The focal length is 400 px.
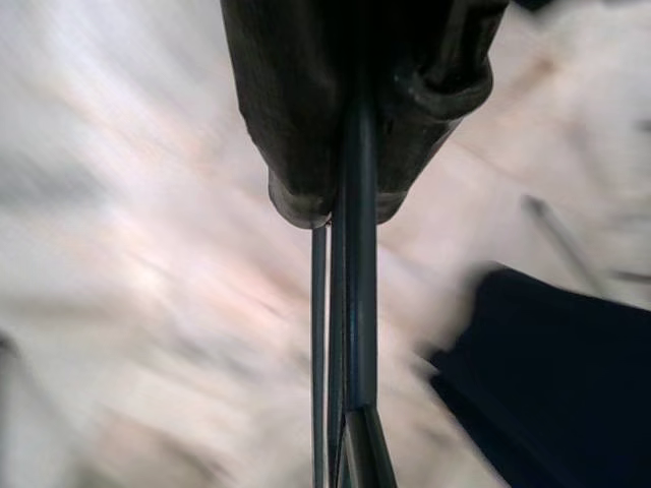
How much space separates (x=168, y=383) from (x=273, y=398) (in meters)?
0.221

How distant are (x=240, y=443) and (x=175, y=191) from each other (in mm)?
572

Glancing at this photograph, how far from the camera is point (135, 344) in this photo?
0.760 meters

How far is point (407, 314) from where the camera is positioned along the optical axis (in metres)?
0.935

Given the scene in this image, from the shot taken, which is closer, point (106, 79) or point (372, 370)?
point (372, 370)

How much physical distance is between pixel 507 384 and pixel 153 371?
0.685 metres

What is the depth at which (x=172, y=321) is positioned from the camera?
765 millimetres

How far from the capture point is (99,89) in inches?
23.20

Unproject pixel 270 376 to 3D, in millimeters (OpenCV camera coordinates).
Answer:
(-123, 270, 864)

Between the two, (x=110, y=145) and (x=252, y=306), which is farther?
(x=252, y=306)

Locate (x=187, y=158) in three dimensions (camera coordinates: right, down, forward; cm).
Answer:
(-22.9, -14.8, 66.4)

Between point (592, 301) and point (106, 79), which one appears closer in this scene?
point (106, 79)

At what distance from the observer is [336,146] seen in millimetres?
64

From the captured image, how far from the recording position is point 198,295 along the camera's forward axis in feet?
2.509

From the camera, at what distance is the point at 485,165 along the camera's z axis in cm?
86.2

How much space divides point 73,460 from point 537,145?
115.6cm

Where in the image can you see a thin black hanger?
[350,334]

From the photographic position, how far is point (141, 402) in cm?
79.2
